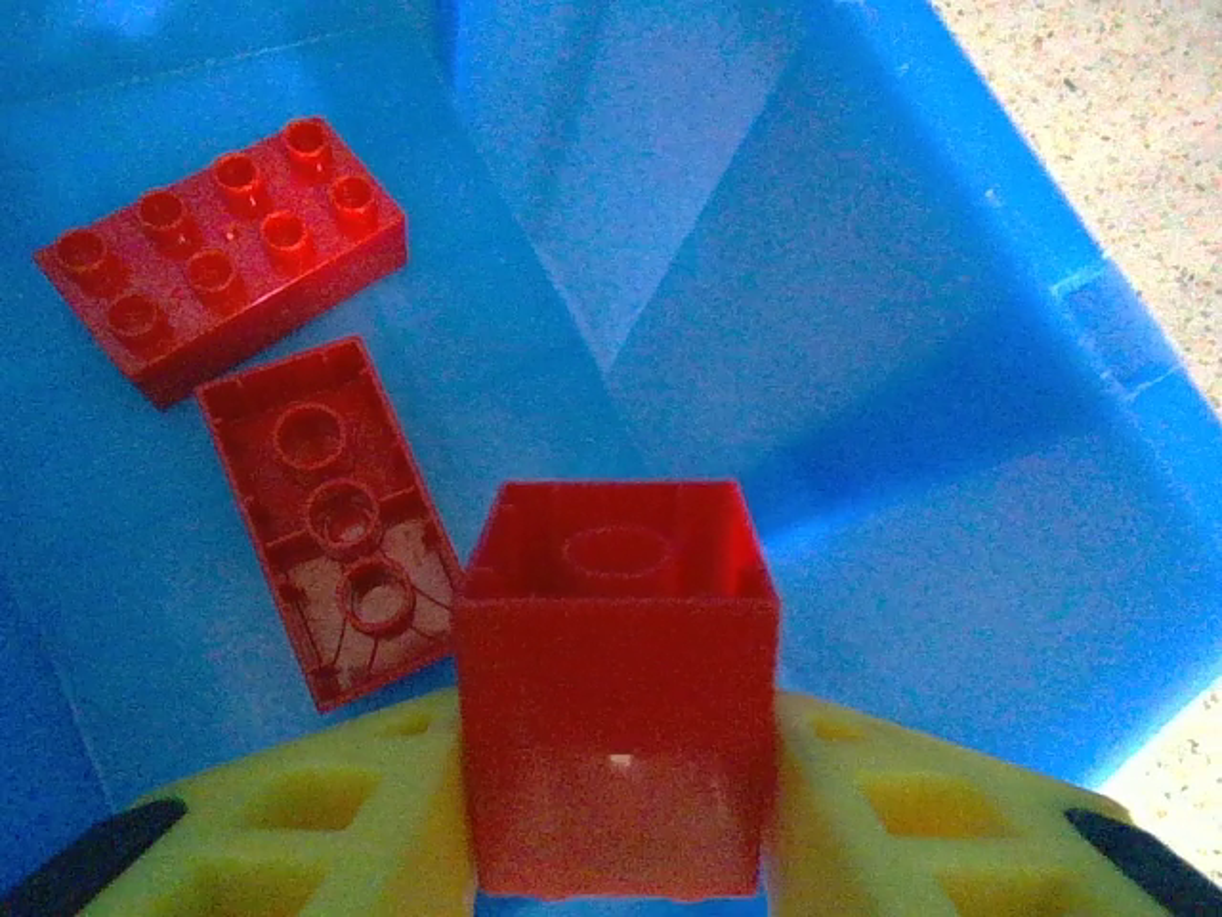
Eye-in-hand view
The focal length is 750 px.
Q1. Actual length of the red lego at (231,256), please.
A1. about 6.2 centimeters

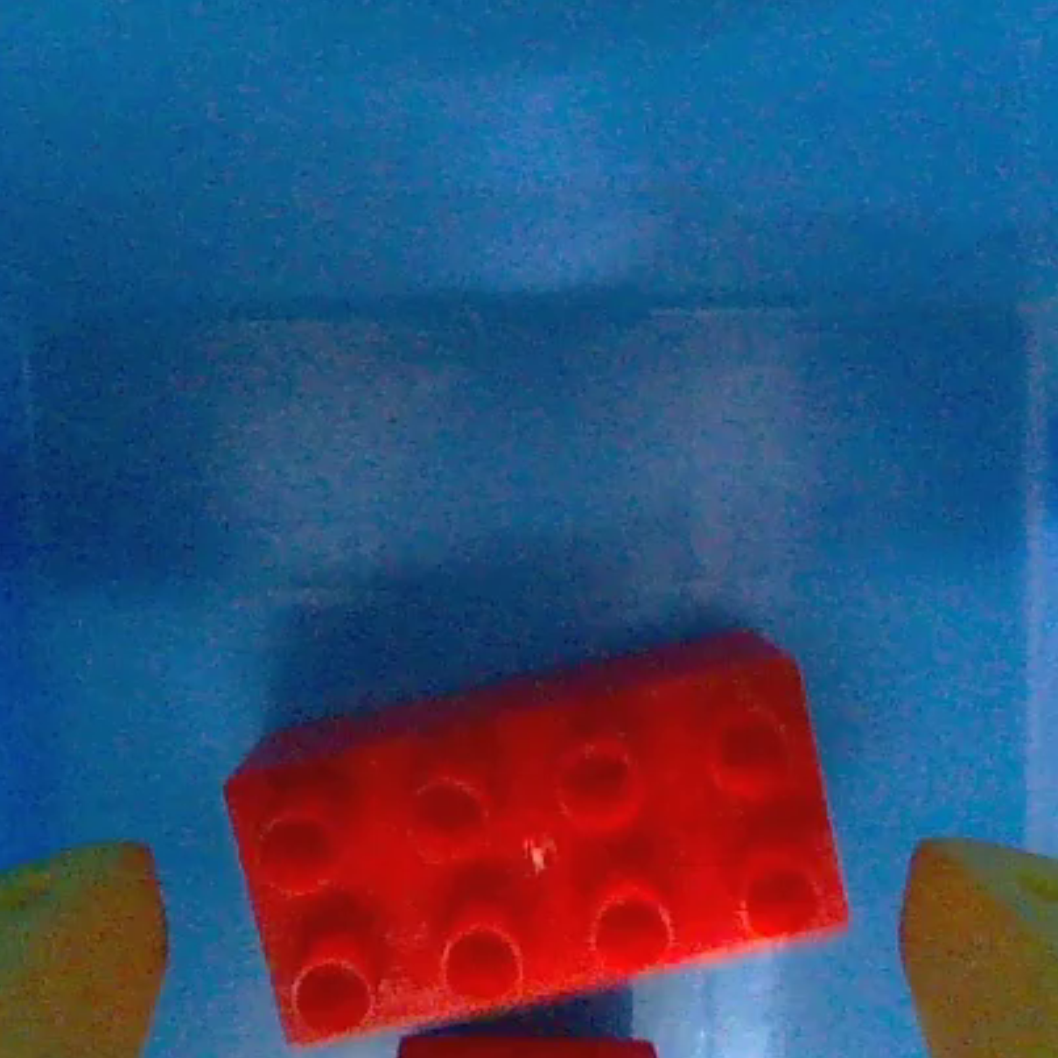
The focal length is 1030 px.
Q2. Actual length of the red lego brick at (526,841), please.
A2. about 6.1 centimeters

